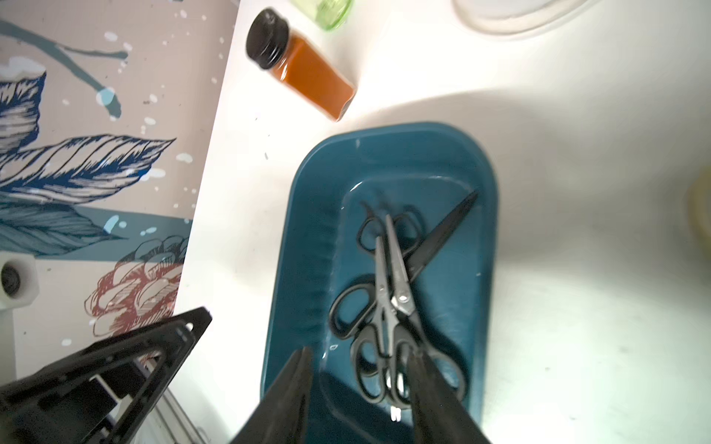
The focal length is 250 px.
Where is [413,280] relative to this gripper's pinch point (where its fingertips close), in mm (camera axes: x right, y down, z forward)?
(47, -6, 104)

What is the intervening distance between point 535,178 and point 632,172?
0.047 m

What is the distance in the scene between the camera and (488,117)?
19.7 cm

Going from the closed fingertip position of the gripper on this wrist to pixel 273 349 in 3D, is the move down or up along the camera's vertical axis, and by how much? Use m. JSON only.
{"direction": "down", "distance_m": 0.050}

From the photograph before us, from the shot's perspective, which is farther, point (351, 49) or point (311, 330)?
point (351, 49)

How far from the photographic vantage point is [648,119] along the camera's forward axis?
14.8 cm

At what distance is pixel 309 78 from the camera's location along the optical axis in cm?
22.7

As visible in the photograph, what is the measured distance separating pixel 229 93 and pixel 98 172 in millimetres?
236

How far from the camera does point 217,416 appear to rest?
1.070 feet

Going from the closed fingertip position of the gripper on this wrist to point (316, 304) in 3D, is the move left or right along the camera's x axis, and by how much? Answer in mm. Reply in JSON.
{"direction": "left", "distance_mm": 37}

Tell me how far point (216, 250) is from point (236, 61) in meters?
0.307

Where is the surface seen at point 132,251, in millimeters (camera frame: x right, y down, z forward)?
(-398, 52, 445)

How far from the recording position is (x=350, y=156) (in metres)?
0.213

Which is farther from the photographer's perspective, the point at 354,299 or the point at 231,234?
the point at 231,234

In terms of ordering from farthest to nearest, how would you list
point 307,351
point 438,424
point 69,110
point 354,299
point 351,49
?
point 69,110 > point 351,49 > point 354,299 > point 307,351 > point 438,424

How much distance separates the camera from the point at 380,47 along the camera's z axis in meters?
0.264

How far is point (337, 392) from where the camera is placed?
234 mm

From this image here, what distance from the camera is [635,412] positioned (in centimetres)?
13.5

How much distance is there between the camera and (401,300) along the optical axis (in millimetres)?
190

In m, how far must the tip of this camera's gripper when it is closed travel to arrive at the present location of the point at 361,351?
0.140

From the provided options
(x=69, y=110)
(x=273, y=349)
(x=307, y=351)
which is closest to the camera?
(x=307, y=351)

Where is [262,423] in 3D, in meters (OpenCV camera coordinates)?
(-0.022, 0.046, 0.061)

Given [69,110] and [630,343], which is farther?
[69,110]

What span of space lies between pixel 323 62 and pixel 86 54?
39.8 cm

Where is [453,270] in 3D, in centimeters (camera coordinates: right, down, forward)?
(7.6, 3.5, 19.1)

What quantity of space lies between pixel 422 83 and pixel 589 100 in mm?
123

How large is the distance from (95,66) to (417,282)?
21.22 inches
